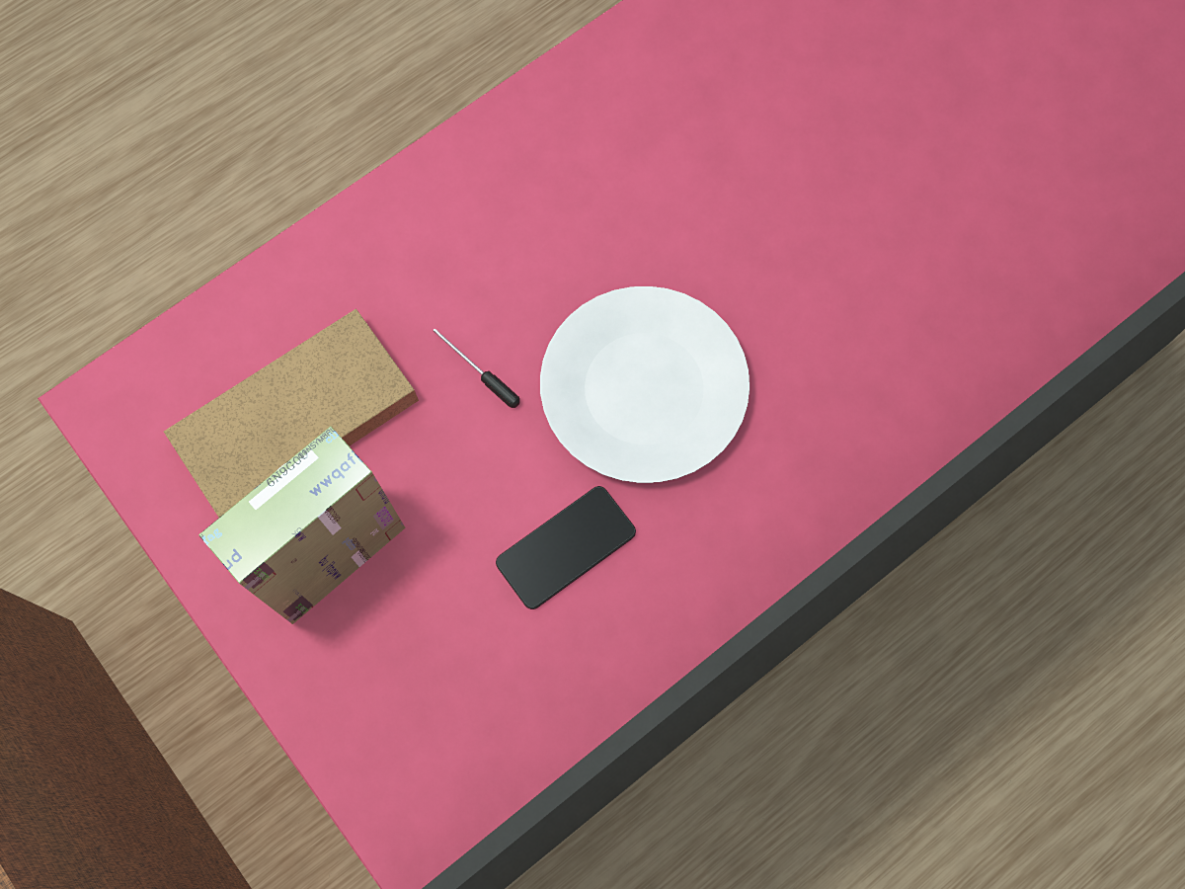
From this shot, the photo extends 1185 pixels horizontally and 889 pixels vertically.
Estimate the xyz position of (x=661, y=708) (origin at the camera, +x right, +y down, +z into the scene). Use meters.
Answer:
(0.066, 0.254, 1.264)

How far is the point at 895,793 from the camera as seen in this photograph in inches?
79.55

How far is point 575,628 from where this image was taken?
4.730ft

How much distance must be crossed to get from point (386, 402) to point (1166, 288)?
0.855 metres

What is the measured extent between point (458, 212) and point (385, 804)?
0.698 meters

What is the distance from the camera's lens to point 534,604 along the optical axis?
1.442 m

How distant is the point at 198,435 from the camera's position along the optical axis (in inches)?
58.11

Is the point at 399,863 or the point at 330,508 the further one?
the point at 399,863

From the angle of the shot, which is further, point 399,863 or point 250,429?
point 250,429

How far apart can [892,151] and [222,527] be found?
921 millimetres

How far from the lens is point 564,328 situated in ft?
5.008

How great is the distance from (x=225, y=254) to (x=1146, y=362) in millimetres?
1603

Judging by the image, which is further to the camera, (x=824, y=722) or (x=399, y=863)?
(x=824, y=722)

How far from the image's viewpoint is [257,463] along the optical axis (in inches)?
57.68

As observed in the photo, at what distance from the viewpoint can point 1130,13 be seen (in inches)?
65.94

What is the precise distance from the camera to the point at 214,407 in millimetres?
1486

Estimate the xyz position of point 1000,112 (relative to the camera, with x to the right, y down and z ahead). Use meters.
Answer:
(0.508, -0.413, 1.633)
